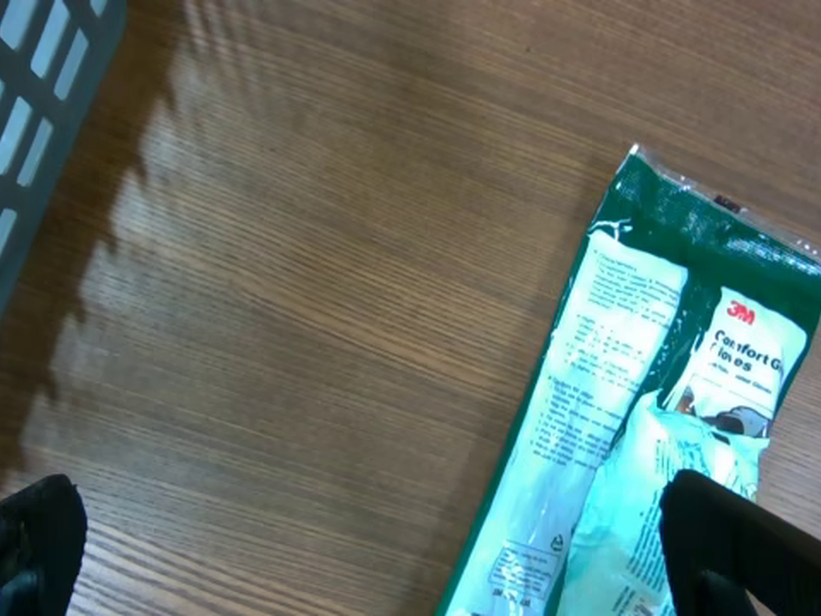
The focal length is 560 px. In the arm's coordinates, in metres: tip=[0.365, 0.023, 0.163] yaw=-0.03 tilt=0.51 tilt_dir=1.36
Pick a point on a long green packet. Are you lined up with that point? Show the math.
Long green packet: pixel (683, 264)
Spot straight below the gripper: (335, 393)
Gap right in the picture: about 0.174 m
Gap up in the picture: about 0.066 m
Picture right, in the arm's axes = (cos(yaw), sin(yaw)) = (cos(-0.03), sin(-0.03)) = (1.000, -0.030)
Picture up, in the arm's axes = (-sin(yaw), cos(yaw)) = (0.030, 1.000)
Move = gap right * picture right + gap up * picture up = 0.174 * (1.000, -0.030) + 0.066 * (0.030, 1.000) = (0.176, 0.061) m
Goal = tip + move = (0.365, 0.023) + (0.176, 0.061) = (0.541, 0.084) m
Distance to move = sqrt(0.176^2 + 0.061^2) = 0.186 m
Lined up (within 0.02 m)? 0.186 >= 0.02, so no
